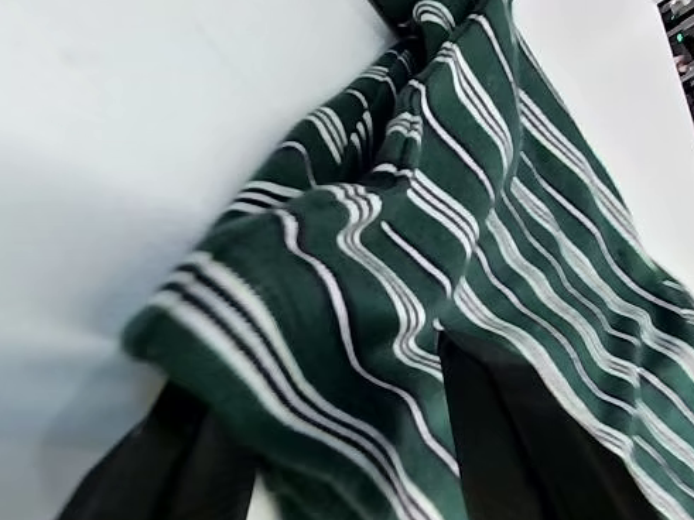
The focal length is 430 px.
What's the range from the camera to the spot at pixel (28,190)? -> 9.2 cm or so.
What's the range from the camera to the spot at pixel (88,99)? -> 10.4 cm or so.
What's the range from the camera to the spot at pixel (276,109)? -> 13.2 cm or so.
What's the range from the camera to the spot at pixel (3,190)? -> 9.0 cm or so.
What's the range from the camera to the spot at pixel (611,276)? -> 21.6 cm or so.
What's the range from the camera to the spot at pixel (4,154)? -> 9.2 cm or so.
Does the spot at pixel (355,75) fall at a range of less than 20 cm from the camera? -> yes
